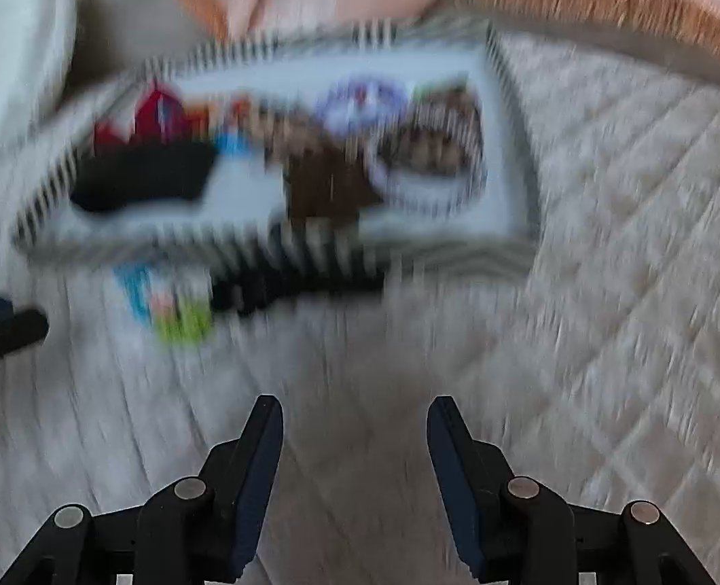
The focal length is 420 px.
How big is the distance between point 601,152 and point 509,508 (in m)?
0.248

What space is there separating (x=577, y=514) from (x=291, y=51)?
370 millimetres

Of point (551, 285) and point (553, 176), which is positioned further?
point (553, 176)

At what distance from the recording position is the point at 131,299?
0.200 meters

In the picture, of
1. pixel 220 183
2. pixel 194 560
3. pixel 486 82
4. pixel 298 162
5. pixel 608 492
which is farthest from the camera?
pixel 486 82

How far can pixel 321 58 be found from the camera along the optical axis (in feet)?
1.047

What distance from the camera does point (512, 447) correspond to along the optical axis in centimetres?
14.7

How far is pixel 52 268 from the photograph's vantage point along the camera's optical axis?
23.7 cm

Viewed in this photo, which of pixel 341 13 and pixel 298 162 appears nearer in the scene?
pixel 298 162

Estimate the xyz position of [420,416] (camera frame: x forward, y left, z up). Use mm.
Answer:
(160, -24, -49)

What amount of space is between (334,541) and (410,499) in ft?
0.106

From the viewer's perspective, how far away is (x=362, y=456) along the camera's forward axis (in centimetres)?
15.4

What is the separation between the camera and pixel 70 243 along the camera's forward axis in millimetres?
202

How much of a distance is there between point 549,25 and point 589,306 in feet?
1.028

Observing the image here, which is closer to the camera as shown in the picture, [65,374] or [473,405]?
[473,405]

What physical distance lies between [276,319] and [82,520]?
0.459 feet

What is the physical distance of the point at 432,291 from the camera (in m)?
0.193

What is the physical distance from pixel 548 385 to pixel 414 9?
1.160 ft

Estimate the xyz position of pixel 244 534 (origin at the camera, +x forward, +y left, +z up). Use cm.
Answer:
(7.1, 2.3, -4.8)

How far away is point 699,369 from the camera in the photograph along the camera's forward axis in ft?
0.483

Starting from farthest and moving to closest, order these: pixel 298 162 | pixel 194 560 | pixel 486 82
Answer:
pixel 486 82, pixel 298 162, pixel 194 560

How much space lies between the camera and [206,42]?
1.455 feet

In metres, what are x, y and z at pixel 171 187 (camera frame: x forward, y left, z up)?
(0.234, 0.115, 0.065)
